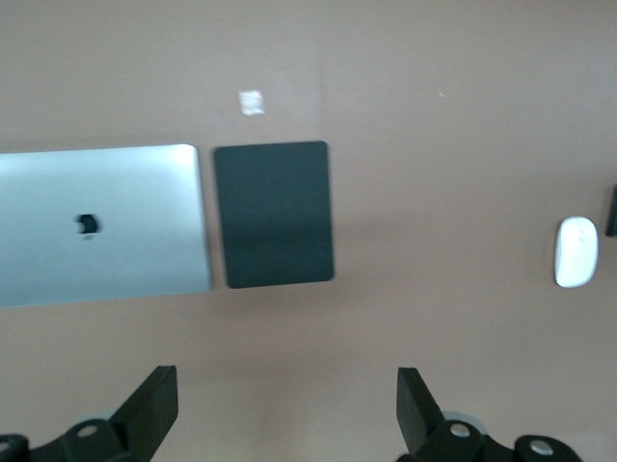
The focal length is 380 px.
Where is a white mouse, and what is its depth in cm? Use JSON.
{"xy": [576, 236], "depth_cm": 57.0}
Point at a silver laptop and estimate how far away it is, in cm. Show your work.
Pixel: (101, 223)
Edge pixels: (97, 150), (105, 299)
Apparent size = sqrt((105 - 97)^2 + (299 - 150)^2) = 149 px
True size: about 21.3 cm
Distance from the camera = focal length * true size / apparent size = 380 * 21.3 / 149 = 54.3 cm
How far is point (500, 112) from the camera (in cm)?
53.6
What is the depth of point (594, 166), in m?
0.57
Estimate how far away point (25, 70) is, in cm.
47.3
